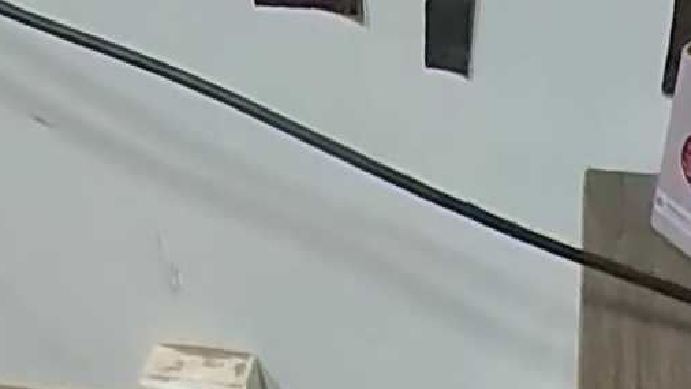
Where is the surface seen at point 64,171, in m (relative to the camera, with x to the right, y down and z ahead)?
(-0.183, -0.015, 0.647)

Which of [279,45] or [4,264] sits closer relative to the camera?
[279,45]

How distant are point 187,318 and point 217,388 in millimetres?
56

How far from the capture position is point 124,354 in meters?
0.758

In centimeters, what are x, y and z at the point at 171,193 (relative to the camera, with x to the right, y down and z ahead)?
(-11.2, -0.1, 63.2)

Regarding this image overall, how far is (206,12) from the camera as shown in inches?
20.90

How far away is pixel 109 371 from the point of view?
0.772 metres

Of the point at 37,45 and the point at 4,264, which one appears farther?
the point at 4,264

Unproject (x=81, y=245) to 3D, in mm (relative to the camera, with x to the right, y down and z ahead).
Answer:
(-185, 36, 694)

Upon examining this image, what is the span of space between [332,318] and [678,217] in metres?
0.279

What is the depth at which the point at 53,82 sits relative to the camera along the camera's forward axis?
0.580m

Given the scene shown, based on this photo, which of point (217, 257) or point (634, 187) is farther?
point (217, 257)

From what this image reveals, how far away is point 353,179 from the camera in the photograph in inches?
22.27

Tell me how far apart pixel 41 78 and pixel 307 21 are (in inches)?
6.73

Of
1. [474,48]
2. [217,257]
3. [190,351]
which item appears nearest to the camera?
[474,48]

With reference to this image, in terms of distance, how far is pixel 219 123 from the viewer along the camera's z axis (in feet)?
1.815

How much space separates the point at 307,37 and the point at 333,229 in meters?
0.135

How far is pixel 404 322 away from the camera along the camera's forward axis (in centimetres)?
69.0

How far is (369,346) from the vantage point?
0.715m

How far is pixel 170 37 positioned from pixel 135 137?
7.1 centimetres

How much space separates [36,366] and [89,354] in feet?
0.169

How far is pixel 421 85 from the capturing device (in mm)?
550

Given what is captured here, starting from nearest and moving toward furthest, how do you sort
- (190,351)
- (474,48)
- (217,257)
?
(474,48), (217,257), (190,351)
